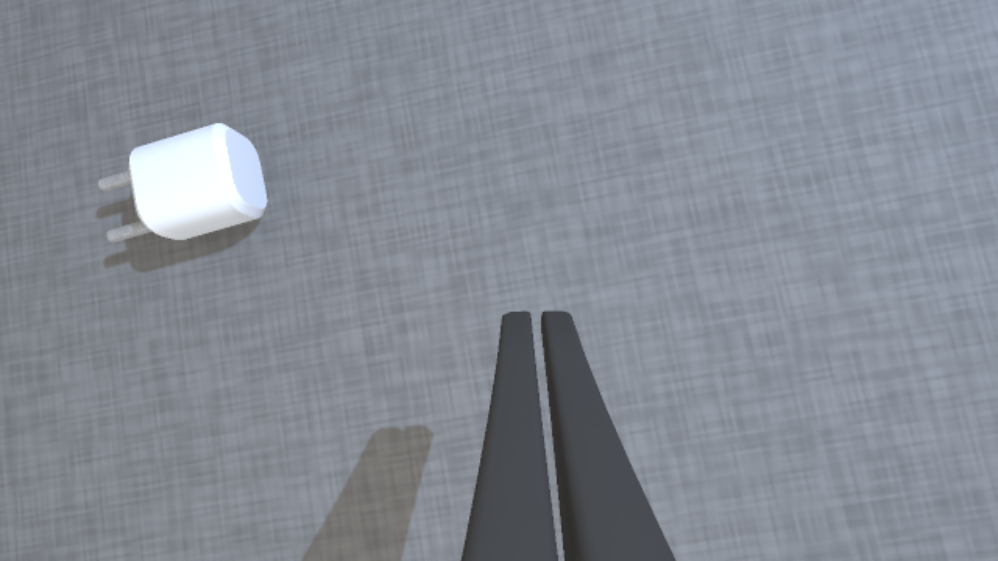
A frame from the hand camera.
- How far into the scene is the plug, counting from the camera (cm)? Return JSON.
- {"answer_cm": 17.4}
- Where's the plug relative to the claw, left or right? Return JSON.
- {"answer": "left"}
- How far in front of the end effector tip, along its axis, is the spot at pixel (644, 315) (cm)? Return JSON.
- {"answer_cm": 3.9}
- Find the left/right offset of the spot at pixel (541, 371) relative to the tips of the gripper. Answer in cm. Return JSON. Count left as positive.
- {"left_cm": -0.6}
